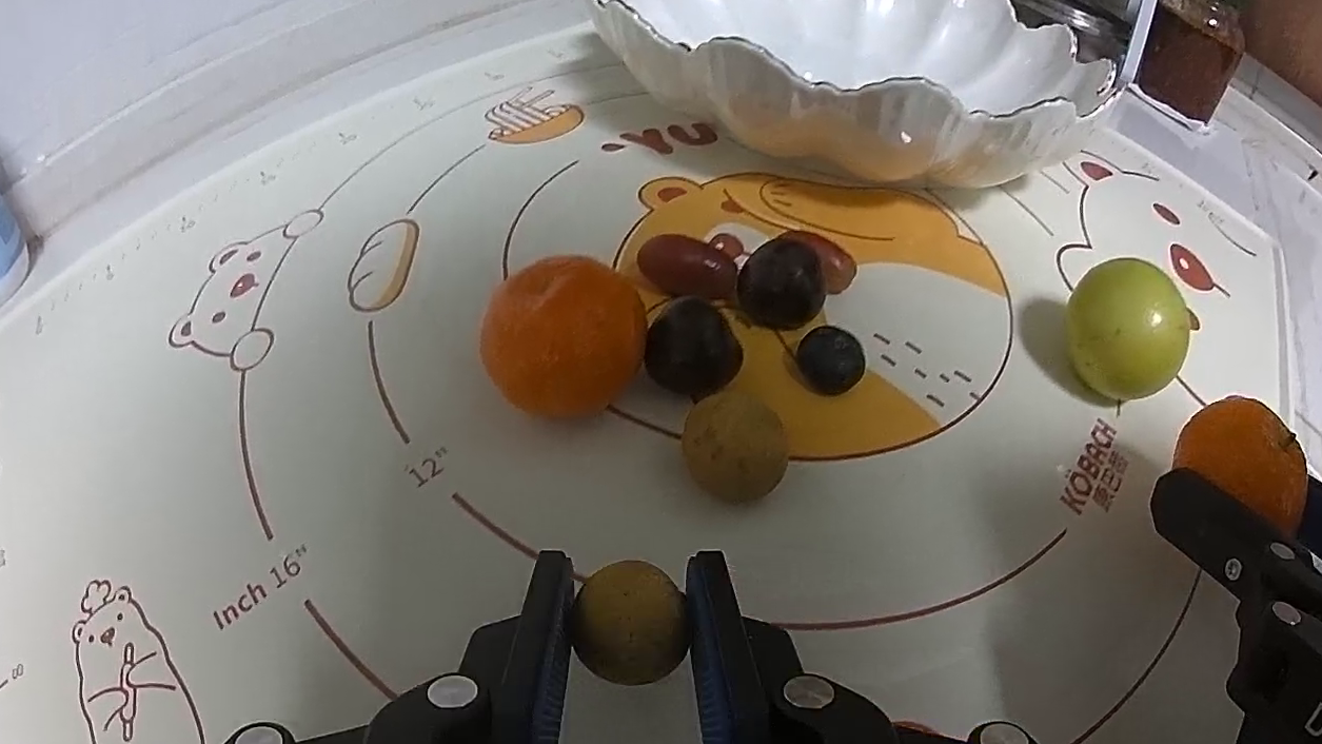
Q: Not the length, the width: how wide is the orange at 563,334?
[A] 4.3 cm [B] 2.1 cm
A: [A]
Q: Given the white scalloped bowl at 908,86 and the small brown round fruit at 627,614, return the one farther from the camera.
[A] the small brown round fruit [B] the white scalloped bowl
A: [B]
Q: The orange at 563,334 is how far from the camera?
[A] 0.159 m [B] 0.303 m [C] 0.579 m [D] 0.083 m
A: [A]
